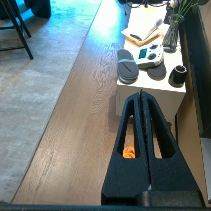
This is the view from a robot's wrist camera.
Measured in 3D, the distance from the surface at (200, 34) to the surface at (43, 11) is 5.9 ft.
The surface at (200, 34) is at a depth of 3.3 ft.
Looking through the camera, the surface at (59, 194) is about 3.5 ft away.
